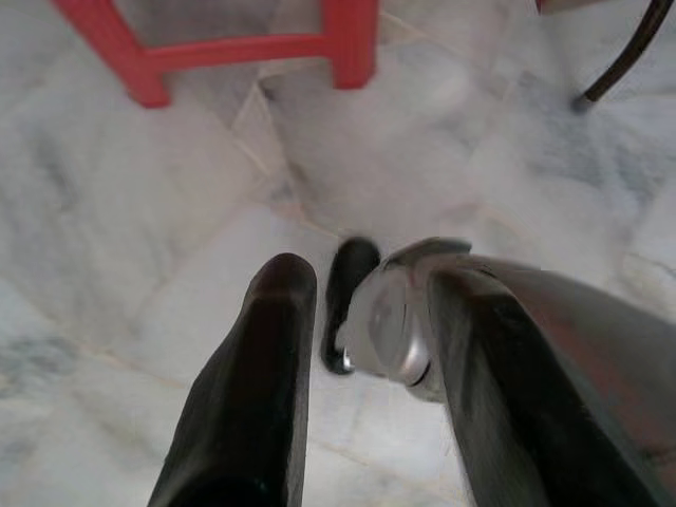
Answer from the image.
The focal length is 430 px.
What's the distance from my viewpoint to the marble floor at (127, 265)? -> about 61.8 centimeters
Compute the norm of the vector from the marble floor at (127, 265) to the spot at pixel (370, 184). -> about 36.9 centimeters
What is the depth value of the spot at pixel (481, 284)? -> about 8.6 centimeters
